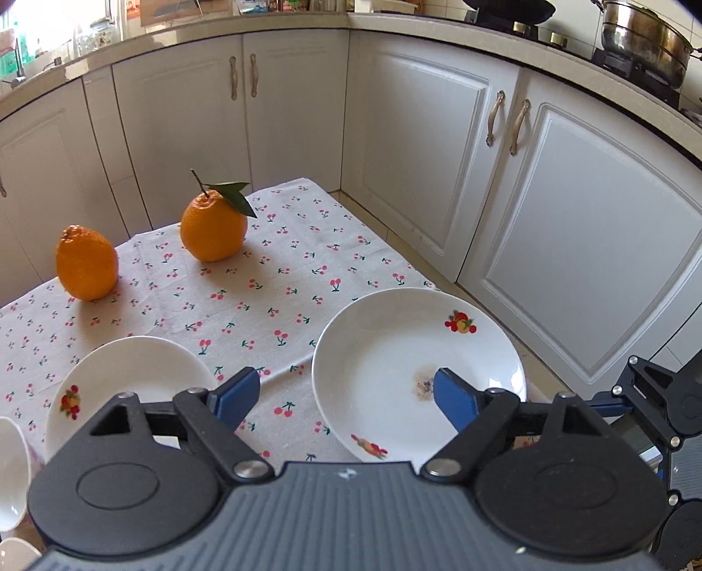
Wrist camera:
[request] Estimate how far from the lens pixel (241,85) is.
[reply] 79.6 cm.
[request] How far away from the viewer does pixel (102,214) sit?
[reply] 77.8 cm.
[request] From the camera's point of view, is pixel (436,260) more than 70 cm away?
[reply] Yes.
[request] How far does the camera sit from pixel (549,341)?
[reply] 76.2 cm.
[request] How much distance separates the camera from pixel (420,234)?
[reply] 103.8 cm.
